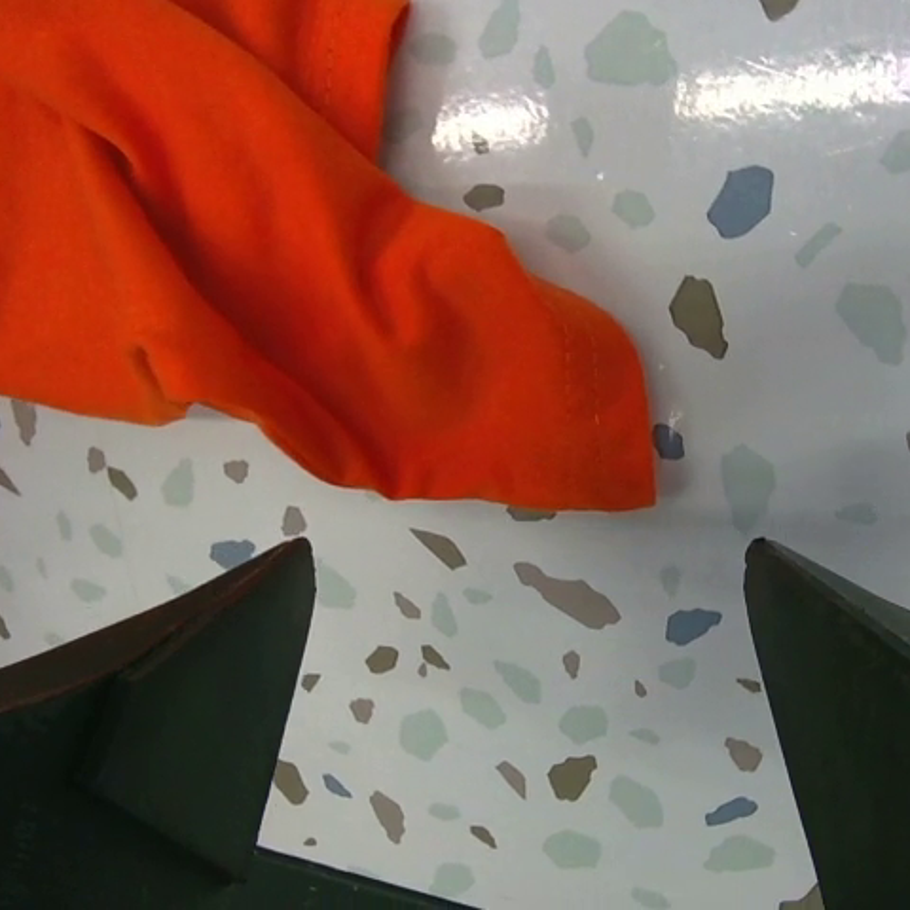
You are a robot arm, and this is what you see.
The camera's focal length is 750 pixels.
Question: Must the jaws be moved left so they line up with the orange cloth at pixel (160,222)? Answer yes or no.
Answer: Yes.

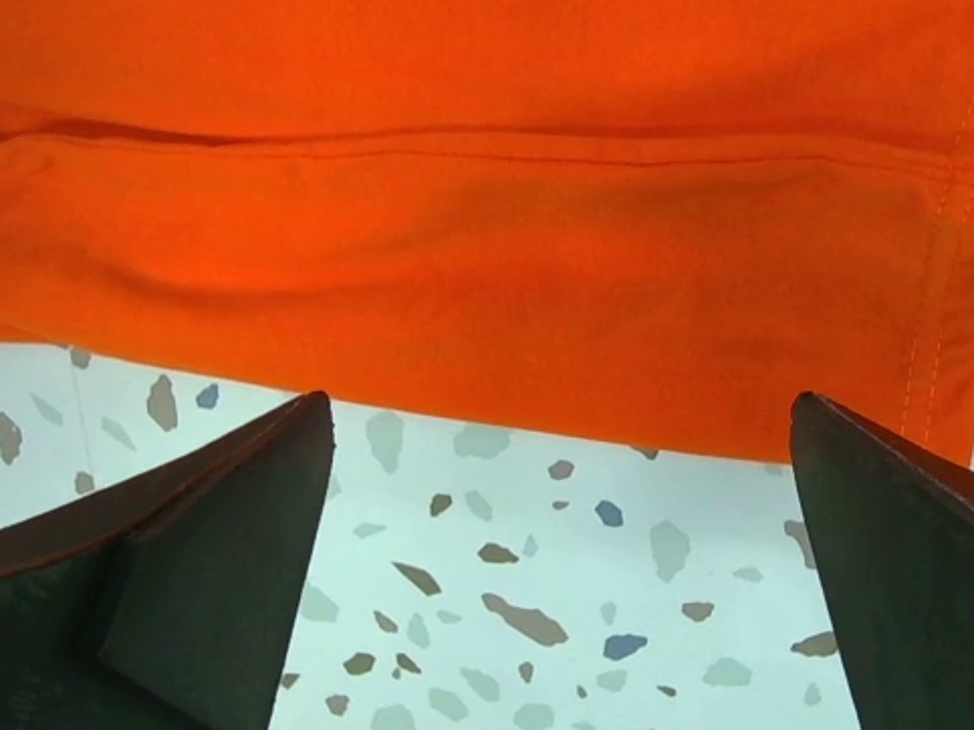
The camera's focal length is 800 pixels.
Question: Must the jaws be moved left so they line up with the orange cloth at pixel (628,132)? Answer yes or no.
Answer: No.

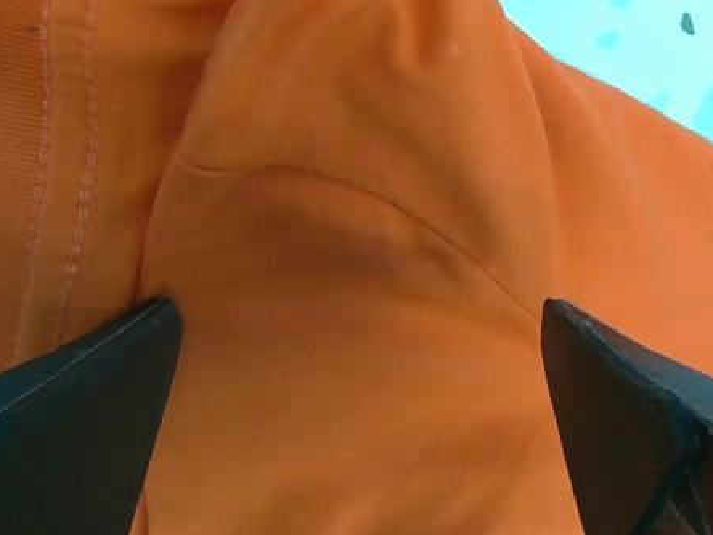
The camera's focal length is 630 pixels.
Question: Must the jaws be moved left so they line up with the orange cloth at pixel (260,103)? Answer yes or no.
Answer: Yes.

